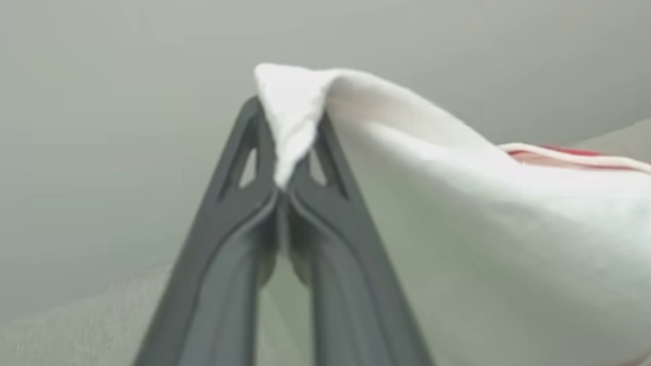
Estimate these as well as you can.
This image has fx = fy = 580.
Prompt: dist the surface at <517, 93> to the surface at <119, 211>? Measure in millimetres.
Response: 494 mm.

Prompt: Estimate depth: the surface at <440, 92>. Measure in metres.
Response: 0.687 m.

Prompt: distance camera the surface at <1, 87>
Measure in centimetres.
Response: 53.3 cm.

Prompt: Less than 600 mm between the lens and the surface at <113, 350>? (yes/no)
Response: Yes.

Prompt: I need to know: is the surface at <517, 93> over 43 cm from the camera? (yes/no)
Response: Yes.

